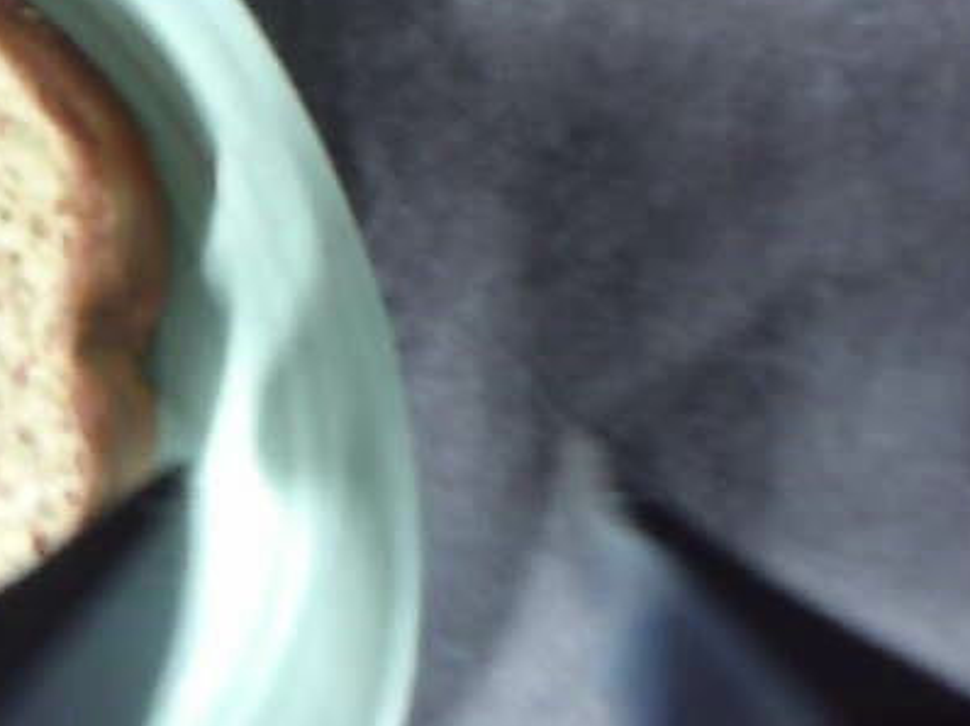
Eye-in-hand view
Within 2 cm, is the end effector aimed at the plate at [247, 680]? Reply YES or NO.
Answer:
NO.
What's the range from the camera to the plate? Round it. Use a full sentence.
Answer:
From the viewpoint of this photo, the plate is 15 cm away.
